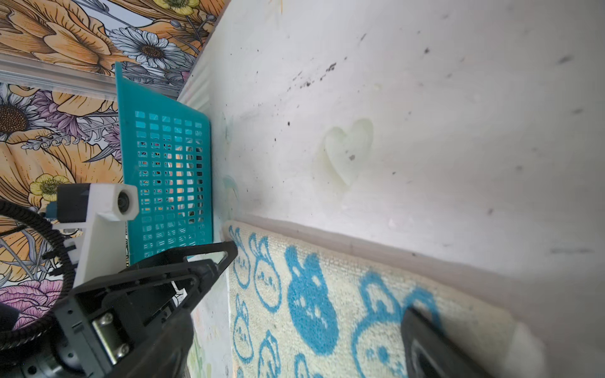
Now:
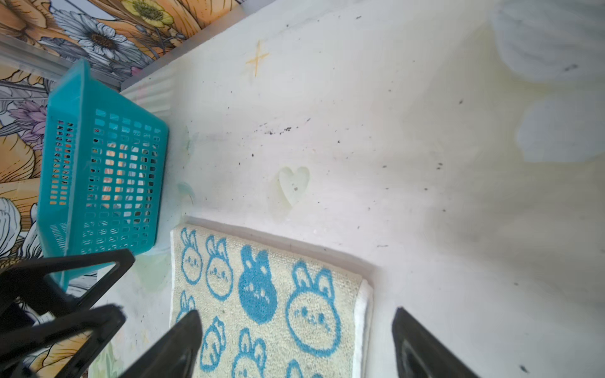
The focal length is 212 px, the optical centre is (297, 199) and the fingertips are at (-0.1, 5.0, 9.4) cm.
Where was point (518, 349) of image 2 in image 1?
out of view
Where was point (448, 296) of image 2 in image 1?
out of view
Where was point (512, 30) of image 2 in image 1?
out of view
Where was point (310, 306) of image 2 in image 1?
[394, 348]
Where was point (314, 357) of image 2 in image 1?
out of view
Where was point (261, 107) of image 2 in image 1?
[292, 54]
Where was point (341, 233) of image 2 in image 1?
[447, 225]
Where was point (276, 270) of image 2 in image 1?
[334, 283]
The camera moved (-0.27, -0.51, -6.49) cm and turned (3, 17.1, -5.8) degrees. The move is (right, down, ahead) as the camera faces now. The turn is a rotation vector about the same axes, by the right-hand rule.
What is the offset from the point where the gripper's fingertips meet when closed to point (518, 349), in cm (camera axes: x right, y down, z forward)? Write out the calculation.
Same point in image 1: out of view, so can't triangulate
Depth ≈ 10.3 cm
Right of the camera ≈ 10.8 cm
Down from the camera ≈ 6.8 cm
From the fingertips = (right, down, depth) - fingertips = (10.8, 6.8, 10.3) - (-0.1, 5.0, 9.4) = (10.9, 1.8, 0.9) cm
Would closing now pinch that exact spot? no
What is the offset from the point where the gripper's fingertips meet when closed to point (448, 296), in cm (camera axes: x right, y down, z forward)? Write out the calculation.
Same point in image 1: out of view, so can't triangulate
Depth ≈ 12.0 cm
Right of the camera ≈ 8.6 cm
Down from the camera ≈ 5.1 cm
From the fingertips = (right, down, depth) - fingertips = (8.6, 5.1, 12.0) - (-0.1, 5.0, 9.4) = (8.7, 0.1, 2.6) cm
Would closing now pinch that exact spot? no
